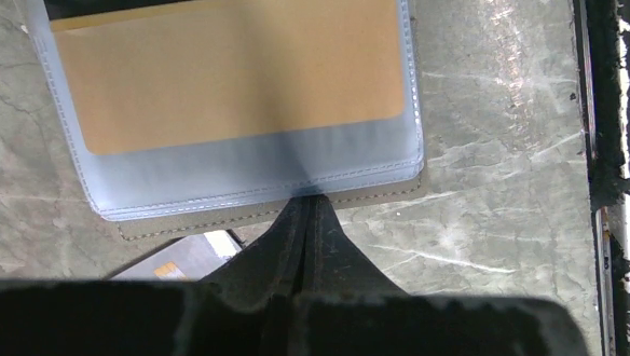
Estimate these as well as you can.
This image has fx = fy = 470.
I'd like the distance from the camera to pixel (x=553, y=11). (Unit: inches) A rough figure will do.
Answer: 5in
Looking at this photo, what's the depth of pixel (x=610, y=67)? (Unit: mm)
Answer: 133mm
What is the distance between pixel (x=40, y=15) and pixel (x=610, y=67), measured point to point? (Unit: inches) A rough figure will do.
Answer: 6in
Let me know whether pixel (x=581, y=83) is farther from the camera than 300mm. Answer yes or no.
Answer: No
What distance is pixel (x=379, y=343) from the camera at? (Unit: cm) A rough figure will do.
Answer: 3cm
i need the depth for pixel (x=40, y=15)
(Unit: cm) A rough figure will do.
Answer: 12cm
